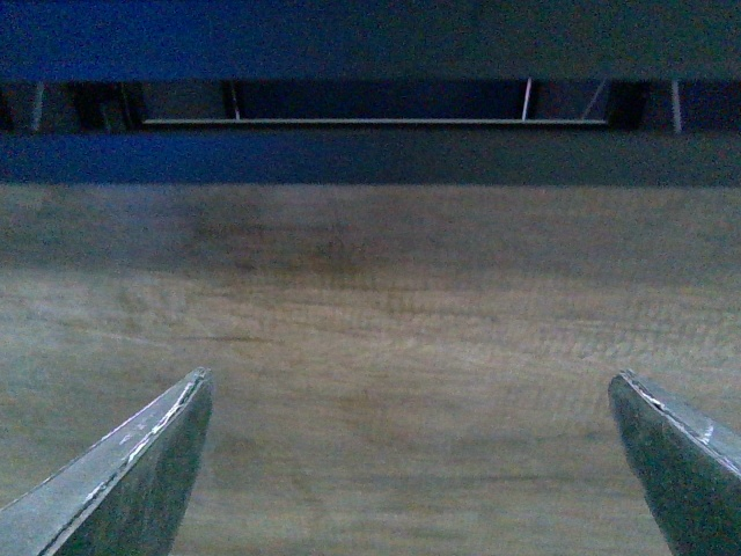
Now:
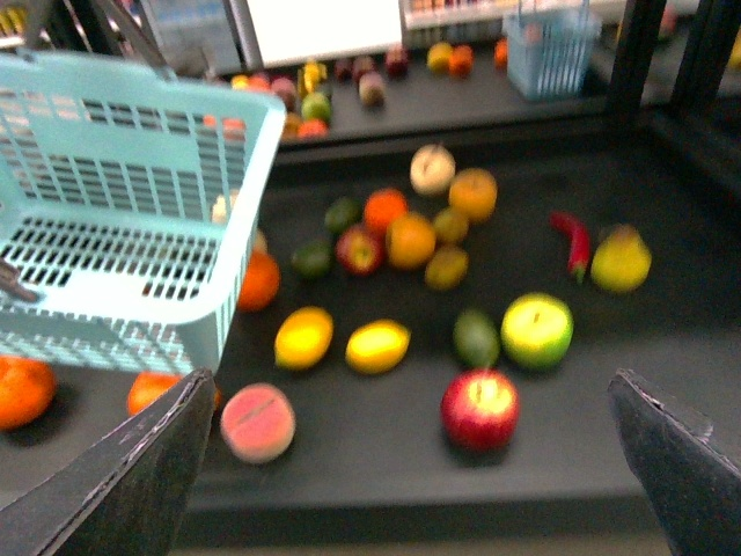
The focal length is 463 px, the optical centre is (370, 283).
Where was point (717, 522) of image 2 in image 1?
on the gripper
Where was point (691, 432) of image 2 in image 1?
on the gripper
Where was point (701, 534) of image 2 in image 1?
on the gripper
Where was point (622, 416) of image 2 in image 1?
on the gripper
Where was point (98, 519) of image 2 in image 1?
on the gripper
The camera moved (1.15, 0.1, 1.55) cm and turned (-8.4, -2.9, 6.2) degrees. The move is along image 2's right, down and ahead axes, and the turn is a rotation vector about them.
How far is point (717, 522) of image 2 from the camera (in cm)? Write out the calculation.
Match in image 1: it moves with the camera, so can't triangulate
Depth by eye ≈ 7.3 cm
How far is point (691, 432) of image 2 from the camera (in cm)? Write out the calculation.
Match in image 1: it moves with the camera, so can't triangulate
Depth by eye ≈ 7.8 cm
